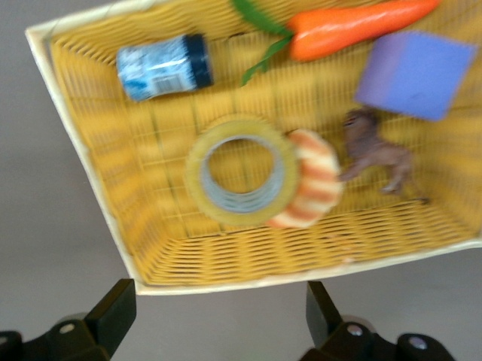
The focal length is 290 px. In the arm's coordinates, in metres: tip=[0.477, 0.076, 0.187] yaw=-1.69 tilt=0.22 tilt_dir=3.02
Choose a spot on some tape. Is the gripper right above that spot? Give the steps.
Tape: pixel (241, 171)
Going straight down, the gripper lands at: (231, 179)
Error right in the picture ≈ 0.011 m
Error up in the picture ≈ 0.009 m
Picture right, in the arm's axes = (cos(yaw), sin(yaw)) = (cos(-1.69), sin(-1.69)) = (-0.119, -0.993)
Picture up, in the arm's axes = (-sin(yaw), cos(yaw)) = (0.993, -0.119)
Move = error right × picture right + error up × picture up = 0.011 × (-0.119, -0.993) + 0.009 × (0.993, -0.119) = (0.008, -0.012) m
Goal = tip + move = (0.477, 0.076) + (0.008, -0.012) = (0.485, 0.064) m
Length of the move = √(0.008² + (-0.012)²) = 0.014 m
Lined up (within 0.02 m)? 0.014 < 0.02, so yes
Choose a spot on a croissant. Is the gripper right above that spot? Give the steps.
Croissant: pixel (312, 189)
Going straight down, the gripper lands at: (231, 179)
Error right in the picture ≈ 0.085 m
Error up in the picture ≈ 0.001 m
Picture right, in the arm's axes = (cos(yaw), sin(yaw)) = (cos(-1.69), sin(-1.69)) = (-0.119, -0.993)
Picture up, in the arm's axes = (-sin(yaw), cos(yaw)) = (0.993, -0.119)
Move = error right × picture right + error up × picture up = 0.085 × (-0.119, -0.993) + 0.001 × (0.993, -0.119) = (-0.009, -0.085) m
Goal = tip + move = (0.477, 0.076) + (-0.009, -0.085) = (0.468, -0.009) m
Length of the move = √((-0.009)² + (-0.085)²) = 0.085 m
Lined up (within 0.02 m)? 0.085 ≥ 0.02, so no
